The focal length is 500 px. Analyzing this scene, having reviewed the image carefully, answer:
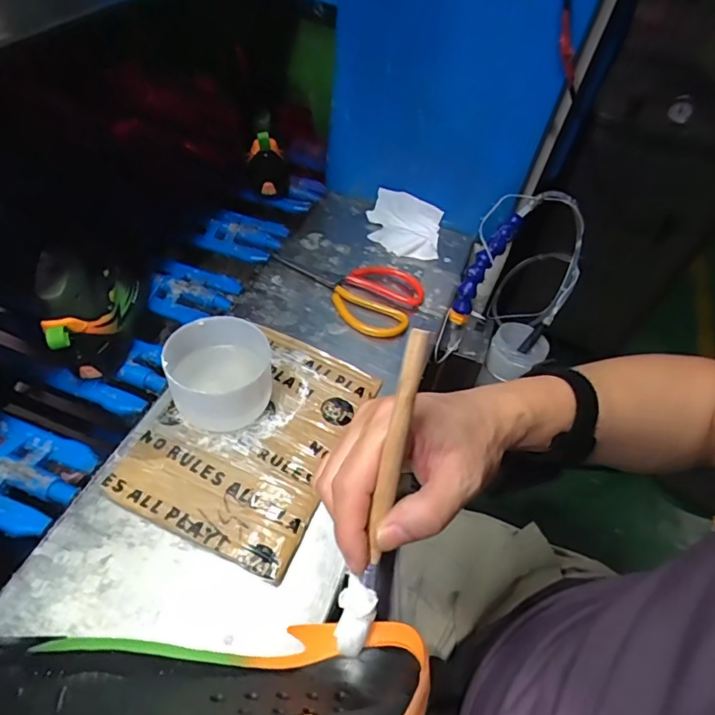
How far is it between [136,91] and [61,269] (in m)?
0.597

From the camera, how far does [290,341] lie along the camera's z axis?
1.843ft

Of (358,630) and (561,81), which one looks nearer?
(358,630)

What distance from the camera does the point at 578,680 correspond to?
0.914ft

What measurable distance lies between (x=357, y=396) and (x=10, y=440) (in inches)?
13.83

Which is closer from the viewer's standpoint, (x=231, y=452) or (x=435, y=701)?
(x=435, y=701)

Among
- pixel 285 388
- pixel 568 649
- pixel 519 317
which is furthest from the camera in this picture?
pixel 519 317

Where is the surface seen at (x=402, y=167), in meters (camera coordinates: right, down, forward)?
(0.073, -0.306, 0.806)

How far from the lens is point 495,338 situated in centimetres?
70.1

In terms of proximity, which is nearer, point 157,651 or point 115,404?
point 157,651

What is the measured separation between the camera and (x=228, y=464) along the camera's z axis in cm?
45.7

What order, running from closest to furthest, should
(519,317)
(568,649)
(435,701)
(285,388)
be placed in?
(568,649) → (435,701) → (285,388) → (519,317)

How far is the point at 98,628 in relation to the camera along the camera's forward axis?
376 mm

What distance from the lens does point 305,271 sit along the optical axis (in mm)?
665

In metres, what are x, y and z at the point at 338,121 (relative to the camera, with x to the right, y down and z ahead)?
(-0.030, -0.366, 0.777)

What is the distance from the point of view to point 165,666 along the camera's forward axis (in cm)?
24.6

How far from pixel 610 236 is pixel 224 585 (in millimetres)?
1361

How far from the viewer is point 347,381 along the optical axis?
0.538 meters

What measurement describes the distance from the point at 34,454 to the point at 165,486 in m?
0.158

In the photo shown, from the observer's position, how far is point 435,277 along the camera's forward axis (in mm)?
687

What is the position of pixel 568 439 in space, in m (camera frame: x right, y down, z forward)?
(0.144, 0.056, 0.343)

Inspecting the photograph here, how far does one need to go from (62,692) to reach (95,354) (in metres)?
0.361

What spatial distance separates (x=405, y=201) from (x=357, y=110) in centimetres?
15.0
